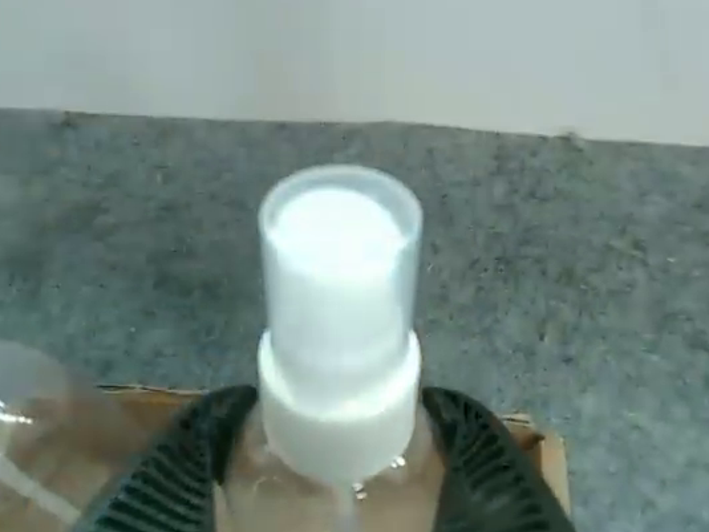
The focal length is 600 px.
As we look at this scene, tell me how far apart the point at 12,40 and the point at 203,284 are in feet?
0.477

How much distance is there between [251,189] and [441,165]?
0.081 m

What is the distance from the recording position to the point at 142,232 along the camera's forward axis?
249 millimetres

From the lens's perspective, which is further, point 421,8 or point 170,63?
point 170,63

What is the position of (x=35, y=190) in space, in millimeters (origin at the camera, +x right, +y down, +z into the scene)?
(-141, -33, 268)

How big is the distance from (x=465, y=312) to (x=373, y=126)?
0.328 feet

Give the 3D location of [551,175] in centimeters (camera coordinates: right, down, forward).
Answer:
(7.9, -3.6, 24.2)

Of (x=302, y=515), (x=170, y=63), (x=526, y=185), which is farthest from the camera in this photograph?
(x=170, y=63)

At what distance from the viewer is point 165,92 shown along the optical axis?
0.906ft

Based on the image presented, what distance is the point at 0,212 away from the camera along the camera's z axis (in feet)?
0.862

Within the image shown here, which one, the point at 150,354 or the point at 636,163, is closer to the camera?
the point at 150,354

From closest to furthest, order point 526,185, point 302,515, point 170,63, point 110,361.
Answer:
point 302,515
point 110,361
point 526,185
point 170,63

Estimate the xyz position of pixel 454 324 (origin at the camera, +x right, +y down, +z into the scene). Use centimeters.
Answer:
(3.6, 2.1, 21.2)

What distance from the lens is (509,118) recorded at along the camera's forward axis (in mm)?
254

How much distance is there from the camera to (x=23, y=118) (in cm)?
29.6

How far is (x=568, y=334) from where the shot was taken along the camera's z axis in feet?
0.672

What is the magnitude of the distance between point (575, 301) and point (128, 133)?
0.211 m

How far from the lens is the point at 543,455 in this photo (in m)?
0.145

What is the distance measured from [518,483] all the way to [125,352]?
0.166m

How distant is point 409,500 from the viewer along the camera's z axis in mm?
107

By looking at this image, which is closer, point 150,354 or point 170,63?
point 150,354

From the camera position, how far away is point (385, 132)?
265 millimetres

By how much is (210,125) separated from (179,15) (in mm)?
51
